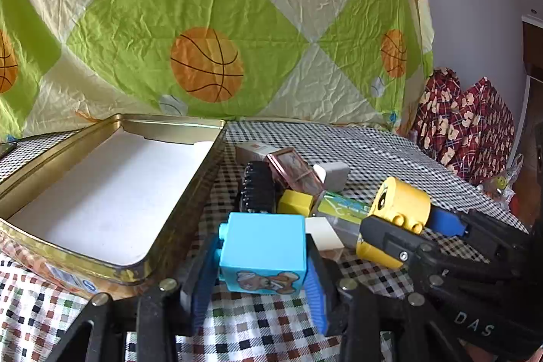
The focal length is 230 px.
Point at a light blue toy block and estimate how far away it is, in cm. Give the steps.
Pixel: (263, 258)
Endpoints: (220, 252), (305, 254)
Apparent span = √((305 − 220)² + (254 − 252)²) = 85 px
Physical span ≈ 3.8 cm
Distance from the camera = focal length × physical span / apparent span = 230 × 3.8 / 85 = 10.3 cm
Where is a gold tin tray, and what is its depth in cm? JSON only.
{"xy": [85, 275], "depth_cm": 9.5}
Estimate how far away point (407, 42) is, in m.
0.538
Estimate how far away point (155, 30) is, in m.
0.344
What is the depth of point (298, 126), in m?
0.547
